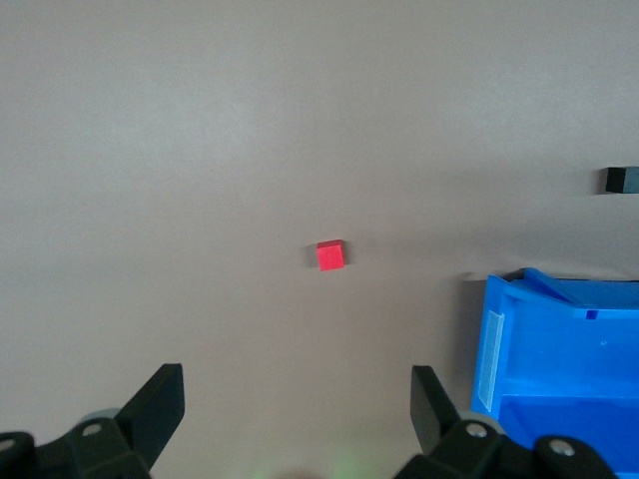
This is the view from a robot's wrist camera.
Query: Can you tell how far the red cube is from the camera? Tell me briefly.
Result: 0.569 metres from the camera.
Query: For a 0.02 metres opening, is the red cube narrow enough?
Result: No
